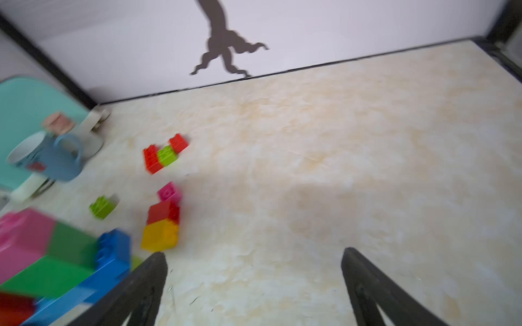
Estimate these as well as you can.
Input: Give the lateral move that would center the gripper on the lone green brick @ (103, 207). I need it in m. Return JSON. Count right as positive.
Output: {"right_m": -0.297}
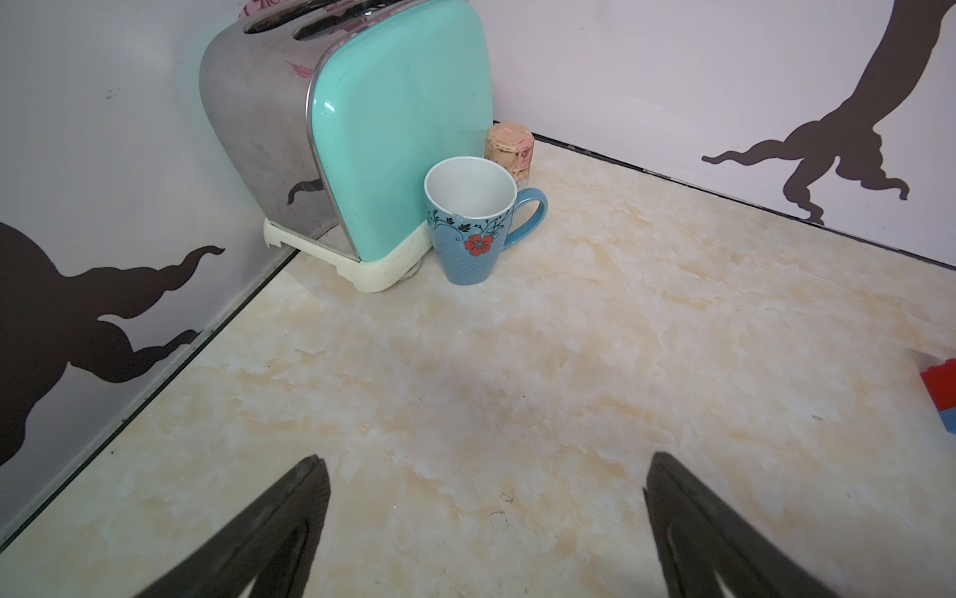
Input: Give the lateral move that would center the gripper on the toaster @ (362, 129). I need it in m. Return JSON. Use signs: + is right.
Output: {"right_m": -0.089}
